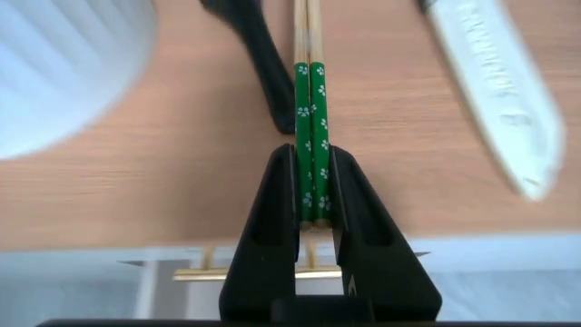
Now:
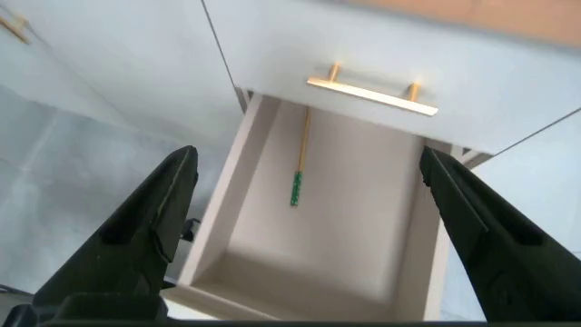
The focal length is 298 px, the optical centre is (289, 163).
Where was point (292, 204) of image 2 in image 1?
out of view
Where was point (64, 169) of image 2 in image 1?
out of view
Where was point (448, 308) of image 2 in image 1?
out of view
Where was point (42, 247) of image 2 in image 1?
out of view
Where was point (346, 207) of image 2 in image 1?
out of view
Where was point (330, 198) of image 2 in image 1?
out of view
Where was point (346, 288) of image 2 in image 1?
out of view
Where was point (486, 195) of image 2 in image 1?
on the gripper
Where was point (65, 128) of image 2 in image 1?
out of view
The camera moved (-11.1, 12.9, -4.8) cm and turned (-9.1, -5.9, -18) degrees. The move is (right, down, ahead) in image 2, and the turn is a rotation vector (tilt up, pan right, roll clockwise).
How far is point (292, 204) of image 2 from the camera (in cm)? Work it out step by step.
Match in image 1: out of view, so can't triangulate
Depth ≈ 58.2 cm
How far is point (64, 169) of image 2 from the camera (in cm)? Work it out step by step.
Match in image 1: out of view, so can't triangulate
Depth ≈ 98.4 cm
